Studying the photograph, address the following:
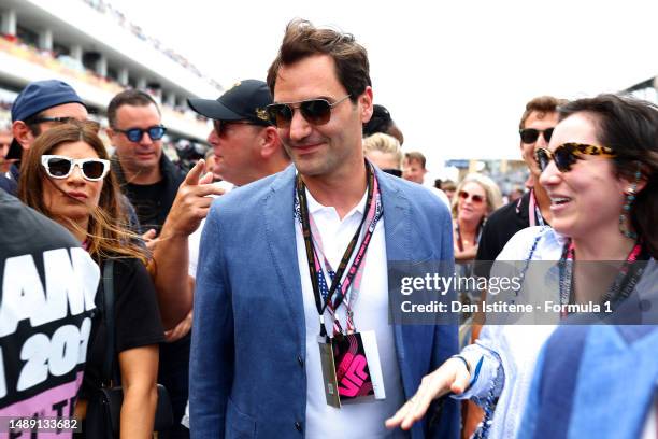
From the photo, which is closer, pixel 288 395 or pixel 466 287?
pixel 288 395

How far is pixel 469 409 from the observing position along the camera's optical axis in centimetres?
270

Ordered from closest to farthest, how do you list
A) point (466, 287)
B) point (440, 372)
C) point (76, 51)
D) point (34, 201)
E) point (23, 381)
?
point (23, 381), point (440, 372), point (34, 201), point (466, 287), point (76, 51)

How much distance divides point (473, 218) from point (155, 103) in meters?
3.15

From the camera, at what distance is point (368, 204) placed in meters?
2.09

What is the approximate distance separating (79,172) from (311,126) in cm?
99

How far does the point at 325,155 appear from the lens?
80.9 inches

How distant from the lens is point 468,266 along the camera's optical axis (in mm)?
4746

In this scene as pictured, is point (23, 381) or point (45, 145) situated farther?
point (45, 145)

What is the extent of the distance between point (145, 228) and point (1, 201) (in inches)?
83.0

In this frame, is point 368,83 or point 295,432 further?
point 368,83

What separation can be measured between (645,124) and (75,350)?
1.82m

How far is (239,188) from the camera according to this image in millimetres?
2166

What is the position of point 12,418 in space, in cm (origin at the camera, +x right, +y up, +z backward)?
(-73, -46, -131)

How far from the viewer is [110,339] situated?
204cm

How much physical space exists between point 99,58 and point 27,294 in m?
46.5

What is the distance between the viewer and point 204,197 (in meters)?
2.40

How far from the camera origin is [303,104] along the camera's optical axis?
2053 mm

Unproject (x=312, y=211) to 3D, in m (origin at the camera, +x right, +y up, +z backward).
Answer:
(-0.06, 0.03, -2.09)

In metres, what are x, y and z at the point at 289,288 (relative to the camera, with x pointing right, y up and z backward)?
(-0.13, -0.23, -1.89)

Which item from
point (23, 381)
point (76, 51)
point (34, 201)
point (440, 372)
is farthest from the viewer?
point (76, 51)

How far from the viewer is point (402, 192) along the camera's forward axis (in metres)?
2.15

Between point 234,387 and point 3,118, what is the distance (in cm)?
2521
